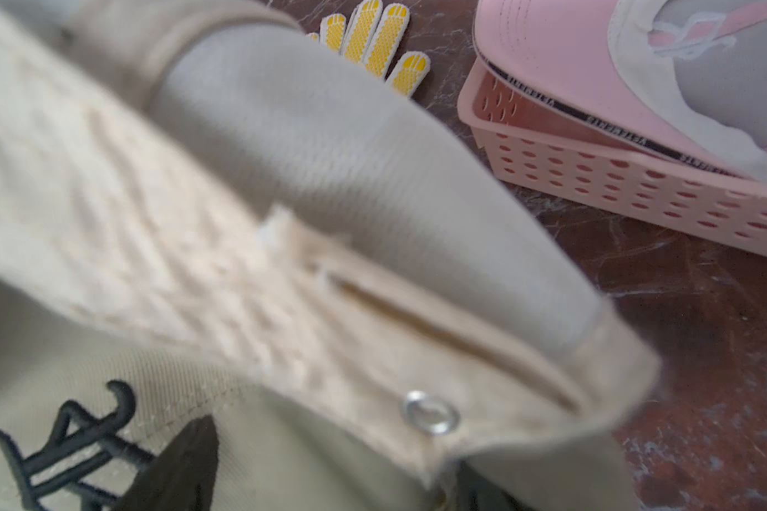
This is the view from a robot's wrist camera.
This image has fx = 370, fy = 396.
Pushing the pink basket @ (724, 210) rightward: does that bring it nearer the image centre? no
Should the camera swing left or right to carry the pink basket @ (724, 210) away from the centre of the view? left
